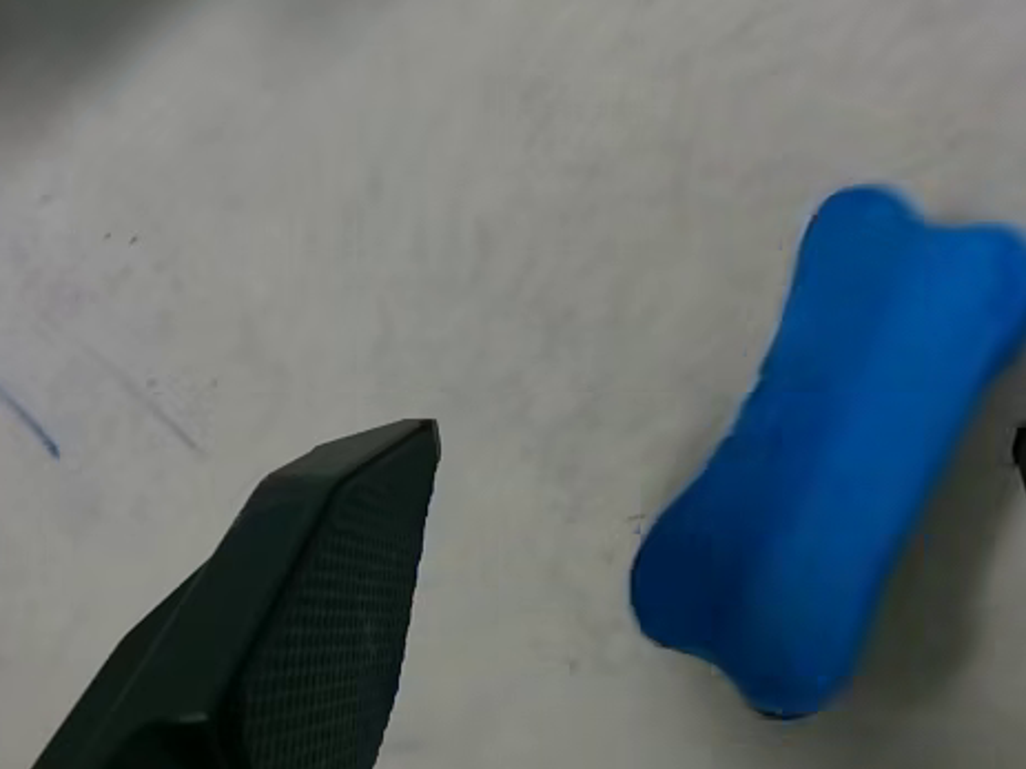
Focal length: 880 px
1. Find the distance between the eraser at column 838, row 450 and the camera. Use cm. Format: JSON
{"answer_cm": 11.3}
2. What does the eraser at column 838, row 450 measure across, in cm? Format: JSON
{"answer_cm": 2.7}
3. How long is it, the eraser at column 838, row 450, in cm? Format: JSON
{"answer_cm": 6.6}
